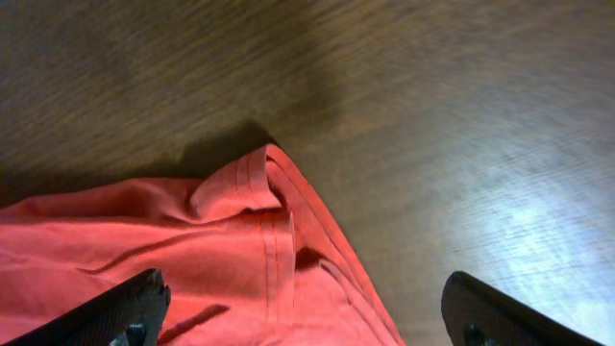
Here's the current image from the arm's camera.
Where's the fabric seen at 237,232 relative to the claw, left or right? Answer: left
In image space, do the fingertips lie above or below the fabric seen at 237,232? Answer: below
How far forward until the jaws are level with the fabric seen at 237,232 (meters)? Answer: roughly 0.062 meters
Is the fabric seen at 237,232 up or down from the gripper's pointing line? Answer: down
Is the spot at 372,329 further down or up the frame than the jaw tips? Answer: down
